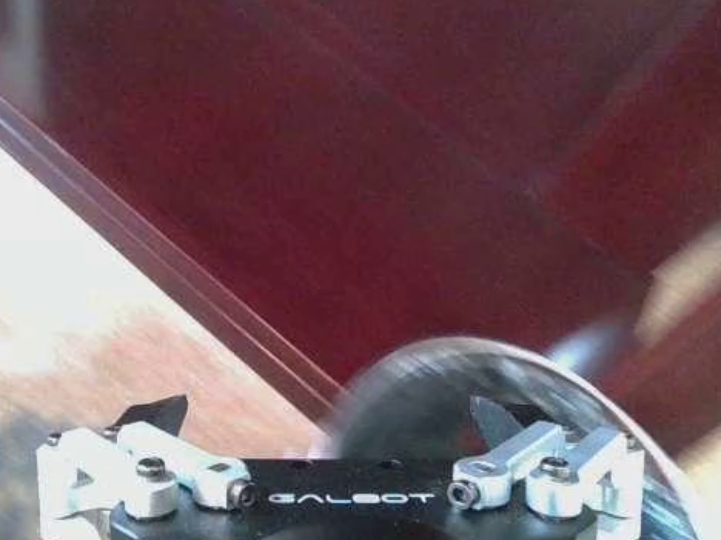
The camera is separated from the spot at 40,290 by 54.2 centimetres.
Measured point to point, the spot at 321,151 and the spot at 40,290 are 33.7 centimetres apart.
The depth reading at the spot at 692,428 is 41.7 centimetres.
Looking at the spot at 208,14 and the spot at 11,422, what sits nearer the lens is the spot at 11,422.
